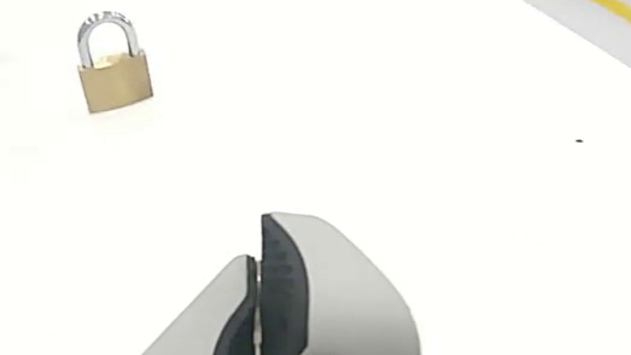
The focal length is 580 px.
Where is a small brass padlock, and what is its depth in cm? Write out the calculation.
Location: (111, 80)
Edge pixels: (79, 67), (143, 53)
Span in the image = sqrt((143 - 79)**2 + (67 - 53)**2) = 66 px
Actual span ~ 4.2 cm
Distance = focal length * actual span / span in the image = 580 * 4.2 / 66 = 36.9 cm
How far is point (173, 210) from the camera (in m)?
0.32
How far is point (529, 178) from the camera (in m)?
0.33
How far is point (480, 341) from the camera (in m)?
0.26
